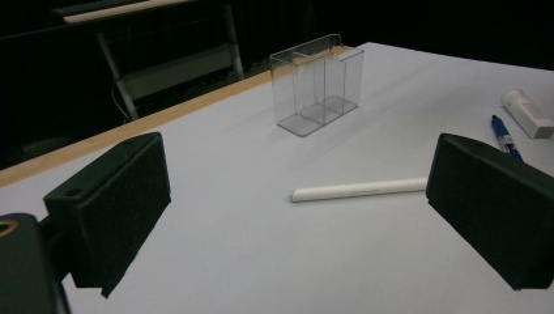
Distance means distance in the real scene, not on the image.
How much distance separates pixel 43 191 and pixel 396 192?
0.415 metres

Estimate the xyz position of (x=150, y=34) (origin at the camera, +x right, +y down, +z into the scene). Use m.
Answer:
(-0.855, -0.834, 1.928)

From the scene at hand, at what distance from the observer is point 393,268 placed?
22.1 centimetres

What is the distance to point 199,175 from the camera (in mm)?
344

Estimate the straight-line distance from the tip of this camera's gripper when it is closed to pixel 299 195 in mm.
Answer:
178

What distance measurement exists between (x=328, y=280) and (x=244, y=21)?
2519mm

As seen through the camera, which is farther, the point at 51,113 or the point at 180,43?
the point at 180,43

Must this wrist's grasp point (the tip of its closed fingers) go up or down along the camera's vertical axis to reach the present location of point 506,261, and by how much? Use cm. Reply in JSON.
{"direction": "down", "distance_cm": 1.8}

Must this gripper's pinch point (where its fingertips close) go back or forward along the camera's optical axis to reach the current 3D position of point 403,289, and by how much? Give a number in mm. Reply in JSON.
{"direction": "forward", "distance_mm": 95}

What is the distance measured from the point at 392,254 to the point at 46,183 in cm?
41.5

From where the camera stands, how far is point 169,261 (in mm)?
248

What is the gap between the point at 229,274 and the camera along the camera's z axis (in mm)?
232

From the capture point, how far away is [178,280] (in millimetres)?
233

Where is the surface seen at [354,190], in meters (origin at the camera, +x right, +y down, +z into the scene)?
(0.080, 0.034, 0.285)

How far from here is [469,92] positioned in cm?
44.4

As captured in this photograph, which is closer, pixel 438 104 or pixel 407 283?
pixel 407 283

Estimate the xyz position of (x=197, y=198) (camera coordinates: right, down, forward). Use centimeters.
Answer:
(-8.6, 4.6, 31.2)

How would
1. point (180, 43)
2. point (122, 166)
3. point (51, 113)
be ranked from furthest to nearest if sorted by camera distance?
point (180, 43) → point (51, 113) → point (122, 166)

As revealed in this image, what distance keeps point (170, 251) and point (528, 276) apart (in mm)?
254

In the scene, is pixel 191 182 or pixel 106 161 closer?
pixel 106 161

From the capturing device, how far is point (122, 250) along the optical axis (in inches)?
2.78

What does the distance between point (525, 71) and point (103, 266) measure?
65.2 cm

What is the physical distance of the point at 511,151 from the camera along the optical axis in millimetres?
304

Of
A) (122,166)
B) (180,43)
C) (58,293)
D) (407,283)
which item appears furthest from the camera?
(180,43)

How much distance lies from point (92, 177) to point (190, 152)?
1.082 feet

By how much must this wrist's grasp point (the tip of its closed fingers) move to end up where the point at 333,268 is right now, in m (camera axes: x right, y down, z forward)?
(0.036, 0.084, 0.115)

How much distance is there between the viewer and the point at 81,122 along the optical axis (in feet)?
5.742
